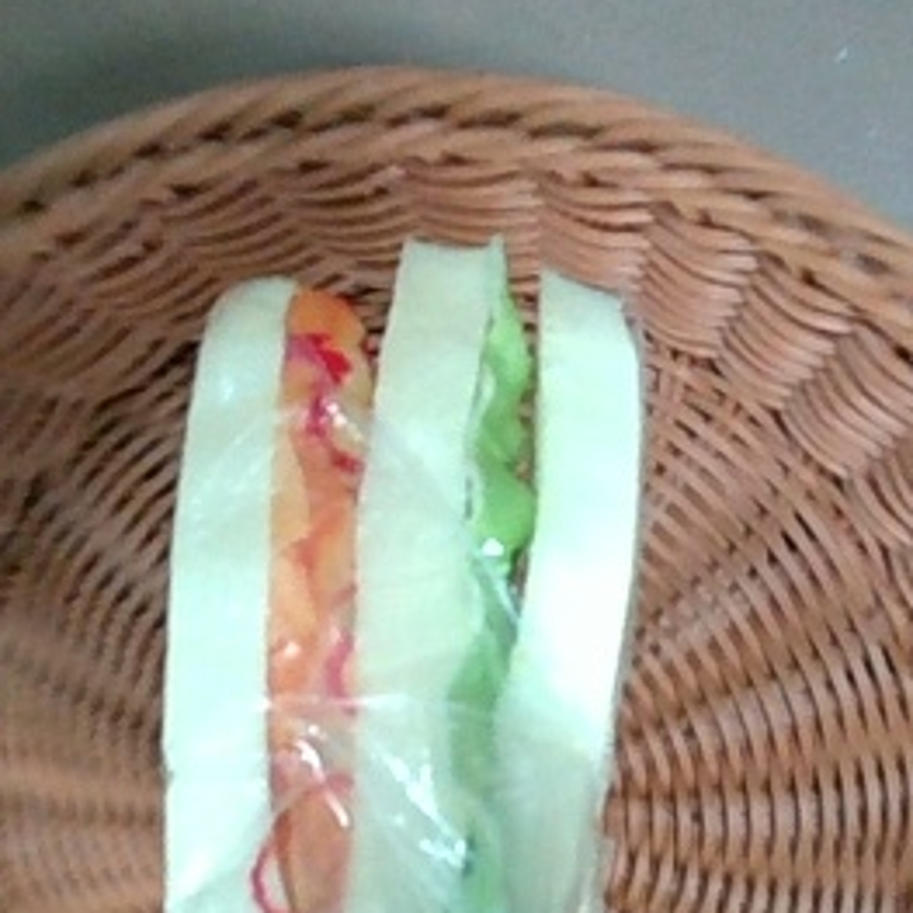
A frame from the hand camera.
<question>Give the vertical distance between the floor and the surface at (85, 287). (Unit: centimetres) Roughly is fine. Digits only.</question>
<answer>4</answer>
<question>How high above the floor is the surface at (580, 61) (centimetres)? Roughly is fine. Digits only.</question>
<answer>0</answer>
